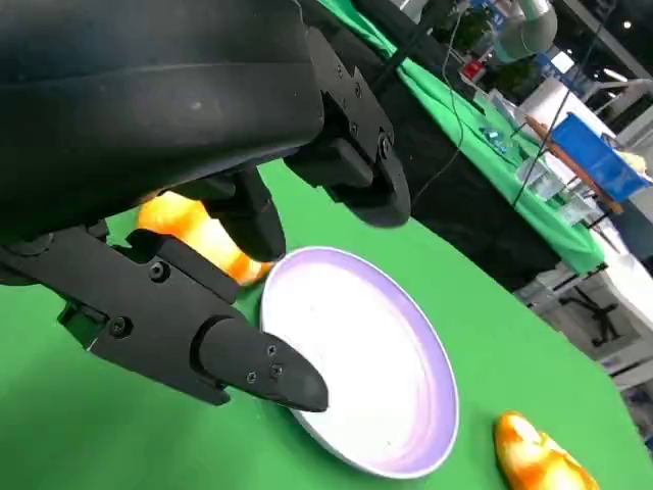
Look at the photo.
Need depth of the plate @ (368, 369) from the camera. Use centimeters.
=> 33.7 centimeters.
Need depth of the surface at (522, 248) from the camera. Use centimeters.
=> 94.8 centimeters.
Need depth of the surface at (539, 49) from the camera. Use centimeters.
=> 137.0 centimeters.
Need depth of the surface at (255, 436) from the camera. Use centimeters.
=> 24.1 centimeters.
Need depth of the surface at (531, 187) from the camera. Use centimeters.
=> 91.9 centimeters.
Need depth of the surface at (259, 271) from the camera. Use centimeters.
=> 30.5 centimeters.
